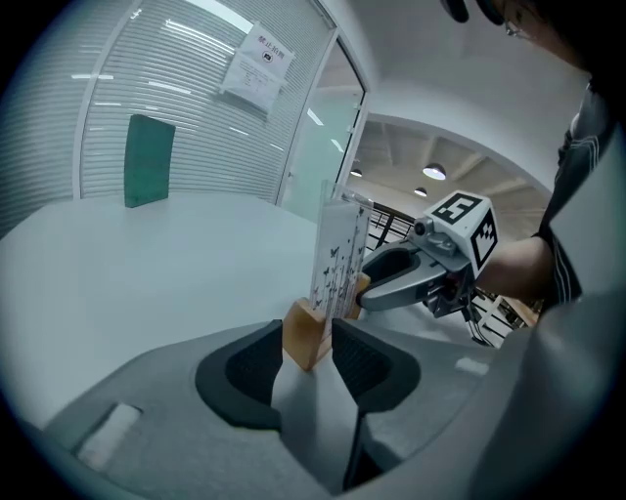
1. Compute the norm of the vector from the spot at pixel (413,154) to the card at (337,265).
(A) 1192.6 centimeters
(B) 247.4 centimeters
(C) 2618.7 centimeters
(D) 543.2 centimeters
(D)
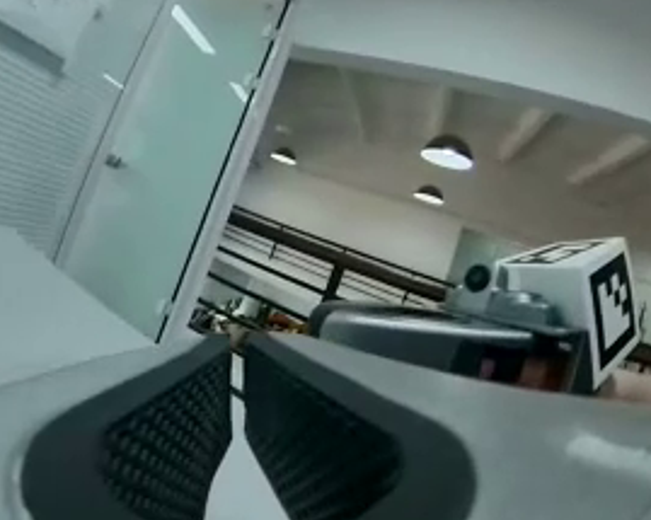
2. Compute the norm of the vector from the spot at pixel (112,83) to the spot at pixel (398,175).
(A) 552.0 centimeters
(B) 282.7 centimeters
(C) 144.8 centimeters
(A)
